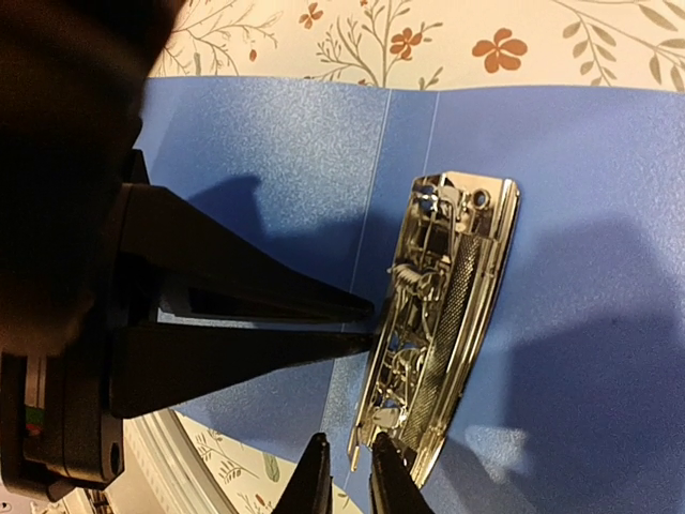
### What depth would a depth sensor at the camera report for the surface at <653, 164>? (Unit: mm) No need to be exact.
~69 mm

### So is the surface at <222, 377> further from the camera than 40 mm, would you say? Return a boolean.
true

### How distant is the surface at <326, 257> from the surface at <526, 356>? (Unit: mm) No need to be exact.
~78 mm

